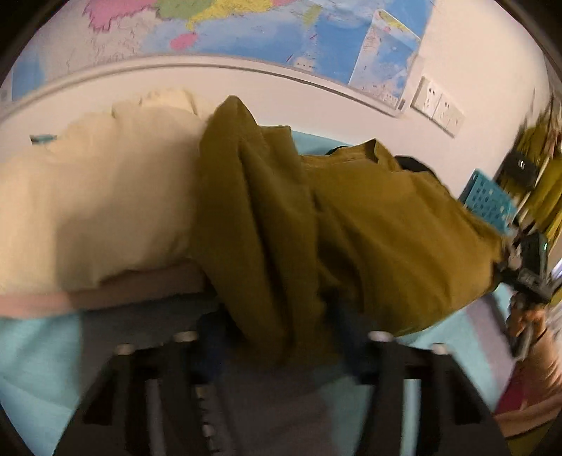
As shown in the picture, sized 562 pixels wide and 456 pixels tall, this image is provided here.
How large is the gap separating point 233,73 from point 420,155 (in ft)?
1.65

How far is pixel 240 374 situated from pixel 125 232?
9.9 cm

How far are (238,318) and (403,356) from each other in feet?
0.23

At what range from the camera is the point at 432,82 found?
1.006ft

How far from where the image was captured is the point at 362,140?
1.308ft

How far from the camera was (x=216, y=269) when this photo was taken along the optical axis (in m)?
0.09

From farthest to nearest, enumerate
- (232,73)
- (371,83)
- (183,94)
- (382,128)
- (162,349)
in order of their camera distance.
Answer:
(382,128), (371,83), (232,73), (183,94), (162,349)

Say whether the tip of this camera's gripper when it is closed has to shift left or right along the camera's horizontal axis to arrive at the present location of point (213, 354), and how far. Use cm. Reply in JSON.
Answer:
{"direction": "left", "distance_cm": 2.6}

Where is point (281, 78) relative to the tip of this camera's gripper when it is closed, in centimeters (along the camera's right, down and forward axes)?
(-0.1, -28.5, 13.8)

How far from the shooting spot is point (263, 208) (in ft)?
0.32

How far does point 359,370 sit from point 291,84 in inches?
14.35

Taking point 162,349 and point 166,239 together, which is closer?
point 162,349

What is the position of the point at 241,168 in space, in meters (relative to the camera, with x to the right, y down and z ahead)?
(-0.020, -0.034, 0.100)

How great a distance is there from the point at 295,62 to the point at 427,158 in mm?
464

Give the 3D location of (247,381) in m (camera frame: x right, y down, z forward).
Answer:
(-0.020, 0.080, 0.103)

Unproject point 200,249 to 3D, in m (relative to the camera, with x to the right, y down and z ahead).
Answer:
(-0.037, 0.004, 0.093)

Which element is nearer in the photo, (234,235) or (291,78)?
(234,235)

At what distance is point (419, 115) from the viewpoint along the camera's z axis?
0.38 metres

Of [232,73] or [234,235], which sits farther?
[232,73]

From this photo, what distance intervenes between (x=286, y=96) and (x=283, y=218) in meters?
0.30

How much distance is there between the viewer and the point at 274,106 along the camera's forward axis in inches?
11.94

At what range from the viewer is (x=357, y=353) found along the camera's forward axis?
70 millimetres

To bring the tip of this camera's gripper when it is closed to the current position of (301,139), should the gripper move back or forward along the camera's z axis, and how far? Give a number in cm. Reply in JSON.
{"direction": "forward", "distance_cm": 21.6}

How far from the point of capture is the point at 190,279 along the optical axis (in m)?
0.13

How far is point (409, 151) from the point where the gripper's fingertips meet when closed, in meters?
0.53

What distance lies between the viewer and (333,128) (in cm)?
36.2

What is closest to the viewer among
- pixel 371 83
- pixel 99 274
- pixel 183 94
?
pixel 99 274
